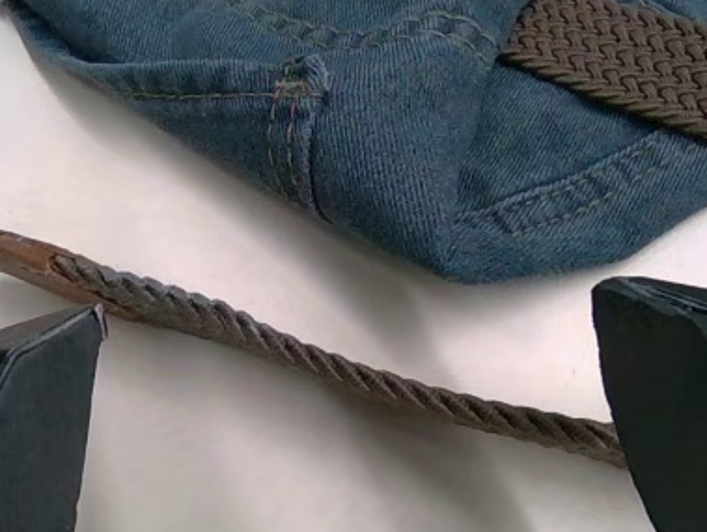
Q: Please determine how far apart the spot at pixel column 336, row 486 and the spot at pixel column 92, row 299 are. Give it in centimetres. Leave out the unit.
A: 6.4
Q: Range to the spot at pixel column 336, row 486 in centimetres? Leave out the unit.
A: 13.7
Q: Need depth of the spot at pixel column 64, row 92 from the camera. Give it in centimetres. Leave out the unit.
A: 21.4
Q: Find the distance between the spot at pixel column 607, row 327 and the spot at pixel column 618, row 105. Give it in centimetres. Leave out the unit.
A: 9.4
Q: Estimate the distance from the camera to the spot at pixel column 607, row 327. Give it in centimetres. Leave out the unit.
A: 10.3
